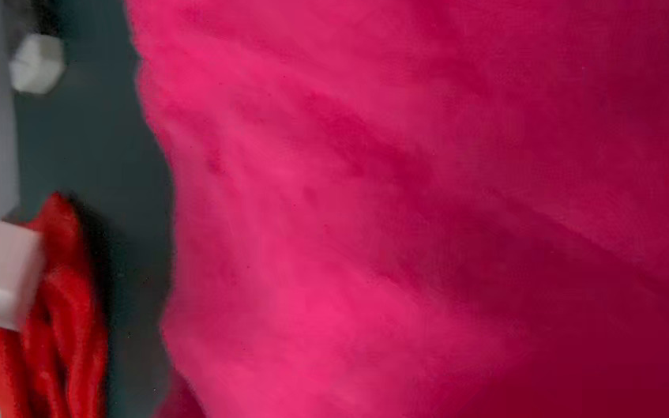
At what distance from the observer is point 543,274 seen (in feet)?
0.385

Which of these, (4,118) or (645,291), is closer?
(645,291)

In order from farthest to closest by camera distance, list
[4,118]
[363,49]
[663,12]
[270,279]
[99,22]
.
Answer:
[4,118]
[99,22]
[270,279]
[363,49]
[663,12]

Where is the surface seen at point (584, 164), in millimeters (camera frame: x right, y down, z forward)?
(47, -7, 113)

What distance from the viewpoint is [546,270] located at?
117mm

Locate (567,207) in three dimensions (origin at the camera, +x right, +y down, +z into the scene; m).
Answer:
(0.045, 0.001, 0.115)

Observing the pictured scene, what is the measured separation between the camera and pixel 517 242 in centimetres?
12.0

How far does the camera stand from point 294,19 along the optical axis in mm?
132

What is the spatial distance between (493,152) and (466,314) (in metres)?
0.033

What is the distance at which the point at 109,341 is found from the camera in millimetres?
267

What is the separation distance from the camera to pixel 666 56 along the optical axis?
105 mm

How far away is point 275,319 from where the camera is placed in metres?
0.156

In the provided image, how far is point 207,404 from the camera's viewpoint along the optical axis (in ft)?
0.579

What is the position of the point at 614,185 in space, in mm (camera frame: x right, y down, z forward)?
(51, -3, 111)

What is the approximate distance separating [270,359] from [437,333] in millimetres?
56

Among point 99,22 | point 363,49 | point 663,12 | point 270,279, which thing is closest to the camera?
point 663,12

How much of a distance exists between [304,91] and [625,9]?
0.066 metres

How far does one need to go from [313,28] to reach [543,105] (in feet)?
0.170

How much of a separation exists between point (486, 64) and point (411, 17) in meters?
0.018

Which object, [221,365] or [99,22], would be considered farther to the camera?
[99,22]

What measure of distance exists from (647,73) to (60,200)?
0.953 ft

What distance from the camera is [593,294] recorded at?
11.4cm
